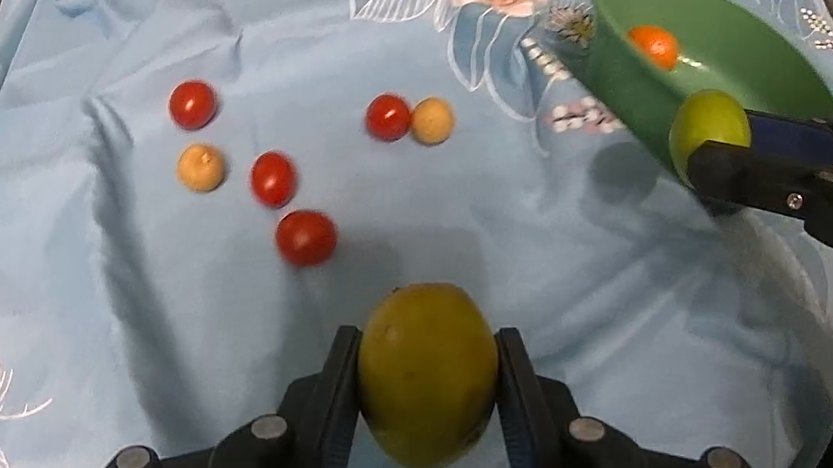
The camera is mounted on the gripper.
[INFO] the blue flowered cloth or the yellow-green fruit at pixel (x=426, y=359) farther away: The blue flowered cloth.
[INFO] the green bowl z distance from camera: 318 mm.
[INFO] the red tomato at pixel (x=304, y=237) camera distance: 205 mm.
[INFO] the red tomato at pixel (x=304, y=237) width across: 29 mm.
